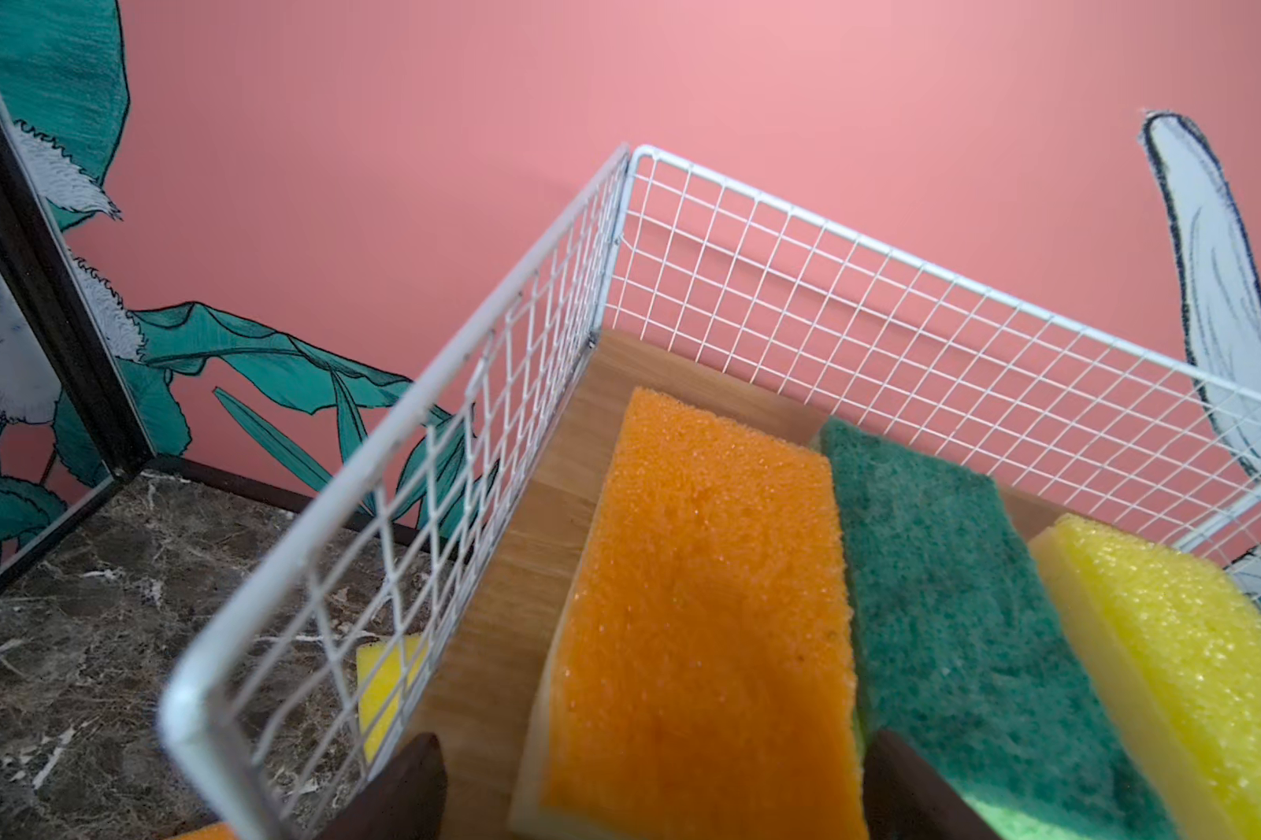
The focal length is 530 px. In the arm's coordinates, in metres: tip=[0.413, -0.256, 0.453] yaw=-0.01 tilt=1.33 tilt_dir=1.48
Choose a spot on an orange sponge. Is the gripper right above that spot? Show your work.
Orange sponge: pixel (709, 653)
Spot straight below the gripper: (651, 758)
Error right in the image ≈ 0.013 m
Error up in the image ≈ 0.020 m
Image right, in the arm's axes = (cos(yaw), sin(yaw)) = (cos(-0.01), sin(-0.01)) = (1.000, -0.010)
Image up, in the arm's axes = (-sin(yaw), cos(yaw)) = (0.010, 1.000)
Move = error right × image right + error up × image up = 0.013 × (1.000, -0.010) + 0.020 × (0.010, 1.000) = (0.013, 0.020) m
Target = tip + move = (0.413, -0.256) + (0.013, 0.020) = (0.426, -0.236) m
Length of the move = √(0.013² + 0.020²) = 0.024 m
Lined up (within 0.02 m)? 0.024 ≥ 0.02, so no
